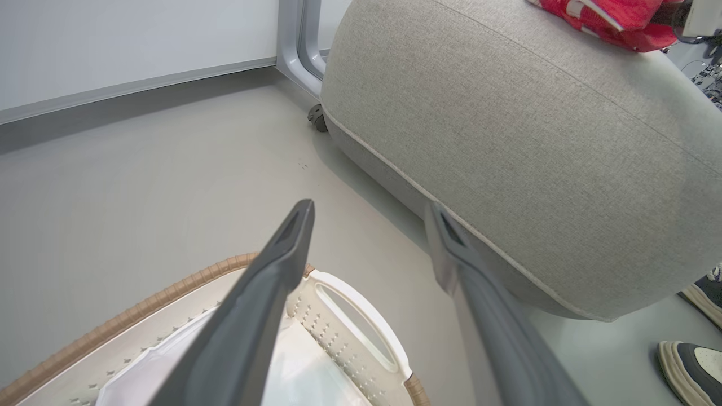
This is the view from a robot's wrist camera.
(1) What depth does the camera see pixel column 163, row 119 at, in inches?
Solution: Pixel column 163, row 119 sits about 19.9 in away.
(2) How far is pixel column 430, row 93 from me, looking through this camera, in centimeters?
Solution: Estimated at 33.6 cm.
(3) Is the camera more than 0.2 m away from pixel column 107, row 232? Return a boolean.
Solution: True
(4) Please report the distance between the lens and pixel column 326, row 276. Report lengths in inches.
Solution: Somewhere near 9.2 in.
